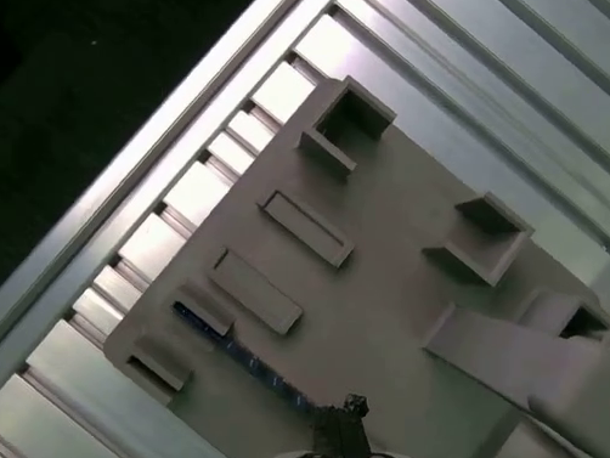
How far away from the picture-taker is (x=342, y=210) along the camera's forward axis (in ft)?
0.91

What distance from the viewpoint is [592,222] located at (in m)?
0.29

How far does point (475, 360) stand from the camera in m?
0.21

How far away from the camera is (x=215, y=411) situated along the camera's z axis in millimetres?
270

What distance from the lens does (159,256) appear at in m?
0.28

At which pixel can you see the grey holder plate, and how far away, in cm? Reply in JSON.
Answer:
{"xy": [405, 284], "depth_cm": 27.9}

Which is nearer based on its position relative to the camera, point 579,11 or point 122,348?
point 122,348

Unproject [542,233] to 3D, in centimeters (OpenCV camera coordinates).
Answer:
(14.5, 0.3, 29.3)

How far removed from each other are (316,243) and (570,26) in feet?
0.70

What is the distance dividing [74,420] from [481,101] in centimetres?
30.4

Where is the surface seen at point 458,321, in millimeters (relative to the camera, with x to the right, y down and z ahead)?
(83, 50, 261)

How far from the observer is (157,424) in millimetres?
272

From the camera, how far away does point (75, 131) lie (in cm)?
103.7

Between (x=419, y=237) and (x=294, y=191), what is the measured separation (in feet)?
0.25

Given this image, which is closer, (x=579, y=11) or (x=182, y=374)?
(x=182, y=374)

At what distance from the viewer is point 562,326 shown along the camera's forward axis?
24.5 centimetres

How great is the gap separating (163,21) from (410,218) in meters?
0.98

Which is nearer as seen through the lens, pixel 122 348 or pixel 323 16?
pixel 122 348
